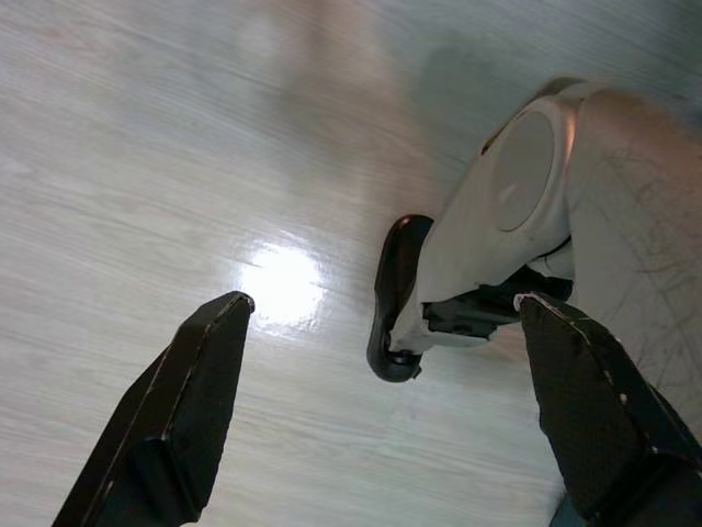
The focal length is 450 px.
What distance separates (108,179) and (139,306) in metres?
0.137

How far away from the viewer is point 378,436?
56.2 cm

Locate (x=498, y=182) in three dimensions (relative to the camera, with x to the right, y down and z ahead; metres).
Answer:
(0.071, -0.039, 0.221)

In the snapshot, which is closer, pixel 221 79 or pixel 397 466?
pixel 221 79

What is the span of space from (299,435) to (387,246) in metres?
0.259

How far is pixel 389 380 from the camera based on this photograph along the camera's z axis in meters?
0.517

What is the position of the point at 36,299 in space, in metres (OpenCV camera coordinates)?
(-0.340, 0.041, 0.468)

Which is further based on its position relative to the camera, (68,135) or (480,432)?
(480,432)

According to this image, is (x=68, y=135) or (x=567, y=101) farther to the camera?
(x=68, y=135)

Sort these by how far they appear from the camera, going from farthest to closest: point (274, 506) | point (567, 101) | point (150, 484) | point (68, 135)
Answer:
point (274, 506) > point (68, 135) > point (567, 101) > point (150, 484)

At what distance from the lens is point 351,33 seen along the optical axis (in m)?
0.443

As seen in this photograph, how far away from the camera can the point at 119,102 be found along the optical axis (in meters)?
0.432

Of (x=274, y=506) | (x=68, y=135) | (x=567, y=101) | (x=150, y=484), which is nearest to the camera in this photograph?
(x=150, y=484)

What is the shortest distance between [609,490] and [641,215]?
0.089m

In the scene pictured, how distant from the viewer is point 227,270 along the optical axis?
487 mm

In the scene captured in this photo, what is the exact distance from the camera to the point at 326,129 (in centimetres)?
46.1

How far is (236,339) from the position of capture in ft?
0.330

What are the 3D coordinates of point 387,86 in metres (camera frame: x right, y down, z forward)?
(0.032, -0.179, 0.456)

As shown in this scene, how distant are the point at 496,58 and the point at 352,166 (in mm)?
185

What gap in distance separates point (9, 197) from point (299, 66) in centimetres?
31.8

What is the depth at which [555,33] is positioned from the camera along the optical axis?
461 millimetres

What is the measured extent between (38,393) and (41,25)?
0.383 metres

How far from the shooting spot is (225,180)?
461 millimetres
